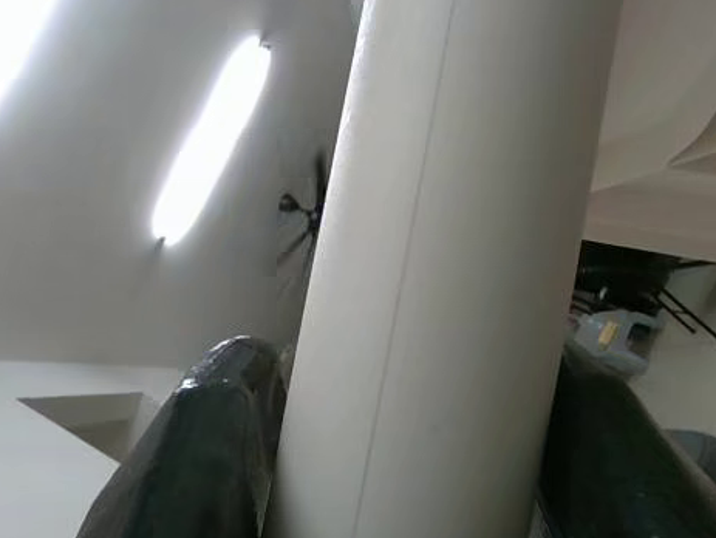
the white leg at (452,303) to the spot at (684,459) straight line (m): 0.028
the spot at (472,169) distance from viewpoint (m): 0.070
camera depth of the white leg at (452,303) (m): 0.068
